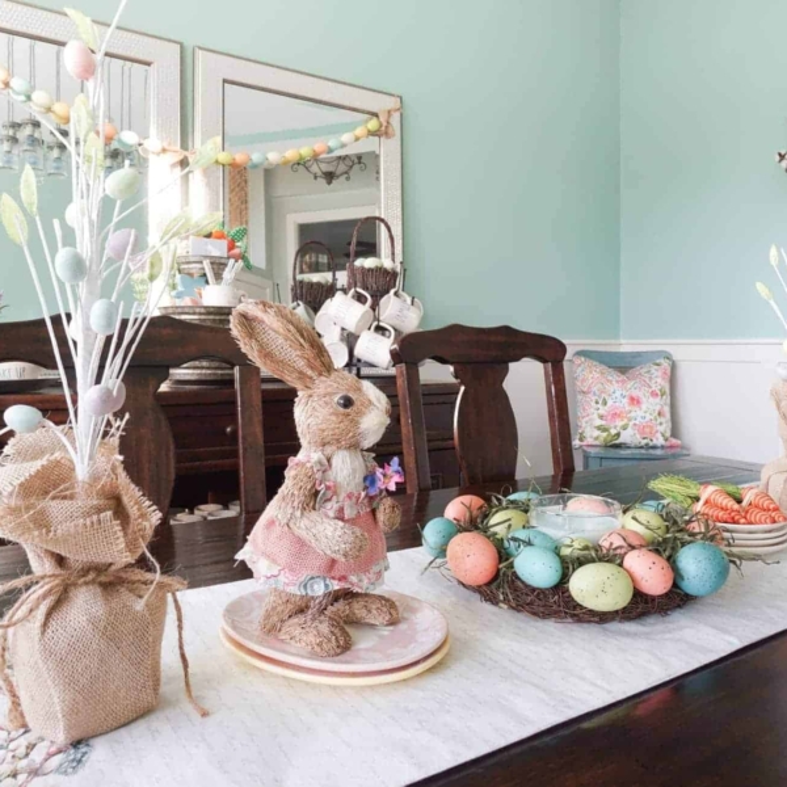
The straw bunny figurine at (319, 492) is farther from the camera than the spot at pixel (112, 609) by 6 in.
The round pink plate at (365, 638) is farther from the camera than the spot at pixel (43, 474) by 8 in.
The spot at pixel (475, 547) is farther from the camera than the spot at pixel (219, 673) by 7 in.
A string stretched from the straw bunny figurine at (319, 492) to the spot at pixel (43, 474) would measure 11 in.
